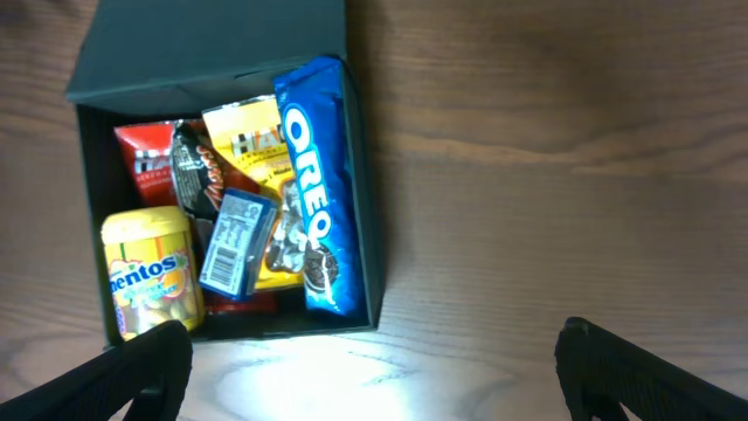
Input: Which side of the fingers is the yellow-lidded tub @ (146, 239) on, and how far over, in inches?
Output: Left: 6.1 inches.
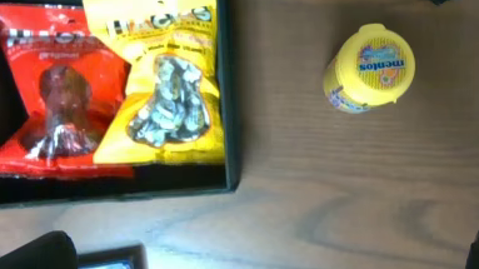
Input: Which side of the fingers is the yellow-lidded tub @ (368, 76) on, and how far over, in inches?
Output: Right: 2.7 inches.
